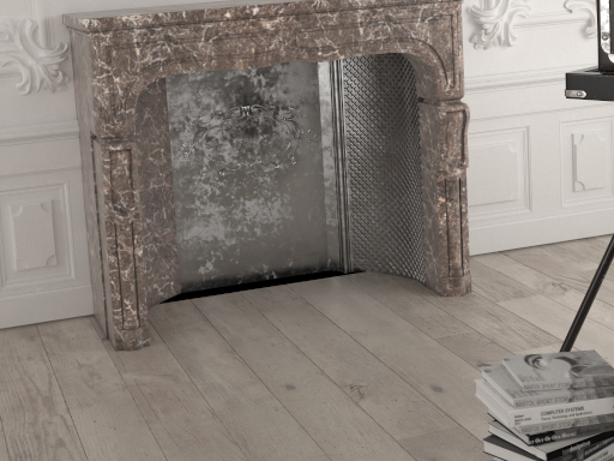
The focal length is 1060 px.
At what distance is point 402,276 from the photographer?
472 centimetres

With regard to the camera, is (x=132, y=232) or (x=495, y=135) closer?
(x=132, y=232)

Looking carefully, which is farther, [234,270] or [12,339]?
[234,270]

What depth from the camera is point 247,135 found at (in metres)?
4.57

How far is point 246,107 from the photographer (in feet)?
14.8

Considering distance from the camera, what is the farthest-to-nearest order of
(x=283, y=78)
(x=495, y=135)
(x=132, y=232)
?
(x=495, y=135) > (x=283, y=78) > (x=132, y=232)

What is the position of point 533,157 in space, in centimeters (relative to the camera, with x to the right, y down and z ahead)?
(102, -34, 497)

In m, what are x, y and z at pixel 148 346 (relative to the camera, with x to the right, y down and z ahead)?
(-0.60, 0.43, 4.02)

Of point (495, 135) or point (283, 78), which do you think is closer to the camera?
point (283, 78)

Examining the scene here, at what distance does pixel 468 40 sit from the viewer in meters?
4.73

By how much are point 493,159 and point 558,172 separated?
0.35 m

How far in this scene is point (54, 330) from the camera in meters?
4.22

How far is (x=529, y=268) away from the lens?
4.77m

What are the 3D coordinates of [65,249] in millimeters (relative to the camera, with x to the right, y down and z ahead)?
(-979, 80, 4280)

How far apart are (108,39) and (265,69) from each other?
1.00m

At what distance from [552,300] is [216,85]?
160cm

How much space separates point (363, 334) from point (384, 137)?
37.2 inches

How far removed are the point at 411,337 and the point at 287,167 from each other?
103 centimetres

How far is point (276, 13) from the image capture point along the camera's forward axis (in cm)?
388

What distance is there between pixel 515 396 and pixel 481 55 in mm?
2398

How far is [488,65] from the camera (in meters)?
4.79

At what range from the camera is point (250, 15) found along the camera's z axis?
3841 mm

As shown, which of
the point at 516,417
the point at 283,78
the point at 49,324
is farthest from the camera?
the point at 283,78
